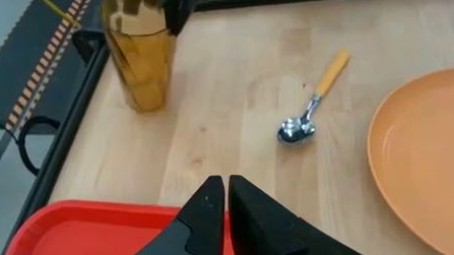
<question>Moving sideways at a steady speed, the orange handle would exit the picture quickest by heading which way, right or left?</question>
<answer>Right.</answer>
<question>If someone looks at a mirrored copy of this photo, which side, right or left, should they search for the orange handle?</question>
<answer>Left.</answer>
